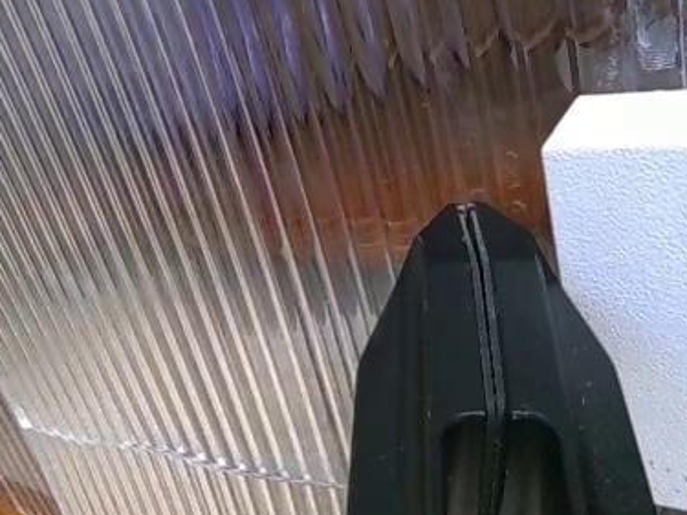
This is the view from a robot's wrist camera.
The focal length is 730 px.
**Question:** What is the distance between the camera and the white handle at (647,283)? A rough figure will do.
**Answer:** roughly 0.09 m

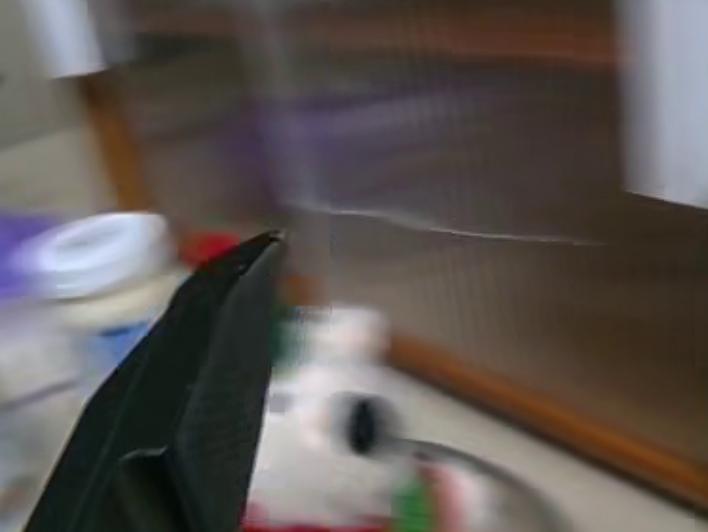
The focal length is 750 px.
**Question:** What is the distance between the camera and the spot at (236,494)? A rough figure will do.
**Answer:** roughly 0.09 m

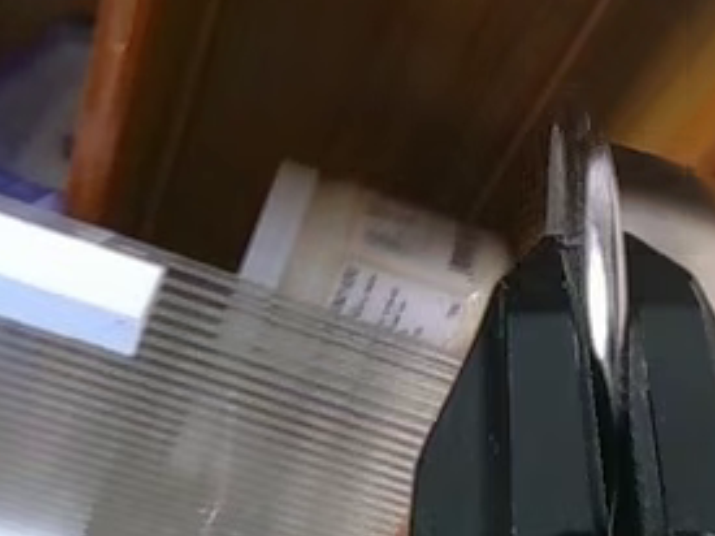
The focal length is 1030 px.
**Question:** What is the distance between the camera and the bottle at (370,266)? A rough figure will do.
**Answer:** roughly 0.41 m

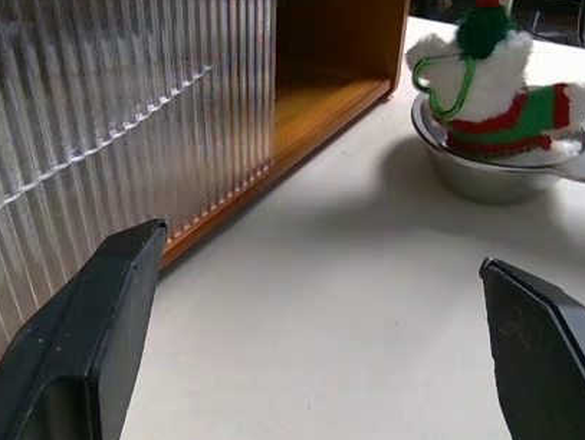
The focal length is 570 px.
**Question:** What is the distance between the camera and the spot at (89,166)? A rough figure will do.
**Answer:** roughly 0.23 m

